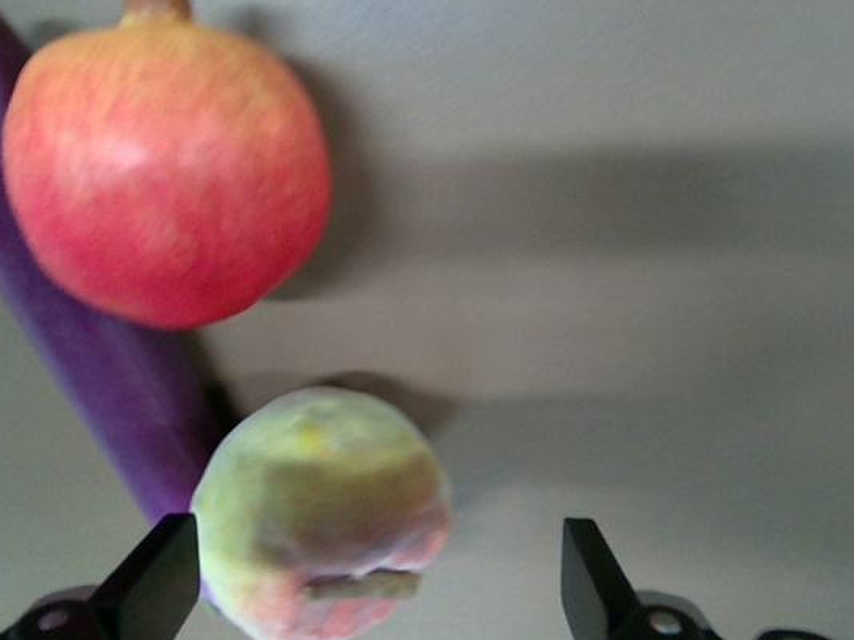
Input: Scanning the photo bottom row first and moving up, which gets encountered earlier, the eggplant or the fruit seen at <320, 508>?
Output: the fruit
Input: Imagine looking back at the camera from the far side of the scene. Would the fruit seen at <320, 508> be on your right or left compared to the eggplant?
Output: left
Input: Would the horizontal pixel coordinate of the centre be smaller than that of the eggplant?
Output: no
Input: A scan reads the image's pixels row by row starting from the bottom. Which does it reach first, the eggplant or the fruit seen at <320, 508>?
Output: the fruit
